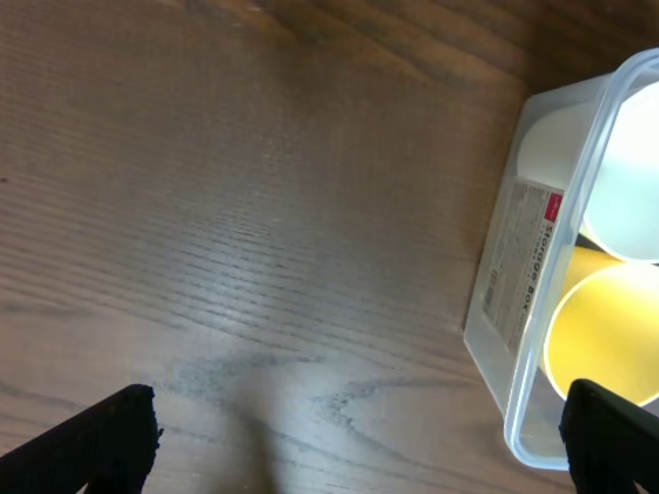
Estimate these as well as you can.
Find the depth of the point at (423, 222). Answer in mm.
270 mm
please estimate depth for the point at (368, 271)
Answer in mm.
277 mm
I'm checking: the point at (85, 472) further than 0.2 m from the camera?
No
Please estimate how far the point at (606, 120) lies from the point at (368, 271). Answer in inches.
6.0 in
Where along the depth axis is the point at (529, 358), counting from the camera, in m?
0.189 m
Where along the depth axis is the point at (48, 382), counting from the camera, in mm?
285 mm
